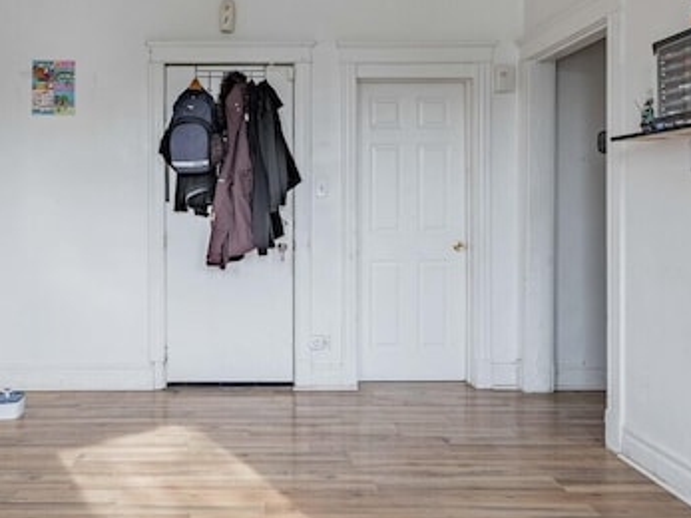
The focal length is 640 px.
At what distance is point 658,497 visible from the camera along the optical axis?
9.11 ft

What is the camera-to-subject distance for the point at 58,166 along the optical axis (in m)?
3.66

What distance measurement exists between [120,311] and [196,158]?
42.1 inches

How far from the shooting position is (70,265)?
372 centimetres

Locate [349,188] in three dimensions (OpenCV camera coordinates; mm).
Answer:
(9, -438, 3926)

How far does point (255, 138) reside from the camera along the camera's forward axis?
3.67m

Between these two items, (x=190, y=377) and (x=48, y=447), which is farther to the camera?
(x=190, y=377)

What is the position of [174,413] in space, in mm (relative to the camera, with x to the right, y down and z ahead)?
(-952, 845, 3475)

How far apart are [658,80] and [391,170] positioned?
5.70 feet

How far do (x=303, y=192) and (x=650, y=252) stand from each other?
6.09ft

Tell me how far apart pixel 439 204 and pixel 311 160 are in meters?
0.87

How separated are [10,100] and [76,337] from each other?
1.51 m

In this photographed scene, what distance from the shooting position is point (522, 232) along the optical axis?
4069mm

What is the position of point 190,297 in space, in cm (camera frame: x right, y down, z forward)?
(-98, 24, 390)

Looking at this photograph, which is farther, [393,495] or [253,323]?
[253,323]

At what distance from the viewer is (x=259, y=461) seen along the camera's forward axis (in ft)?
9.51

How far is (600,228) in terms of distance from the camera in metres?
4.19

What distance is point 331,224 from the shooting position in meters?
3.94

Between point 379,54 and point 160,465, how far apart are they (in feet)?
8.61

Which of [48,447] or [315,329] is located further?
[315,329]

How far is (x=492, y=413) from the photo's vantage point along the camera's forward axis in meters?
3.71
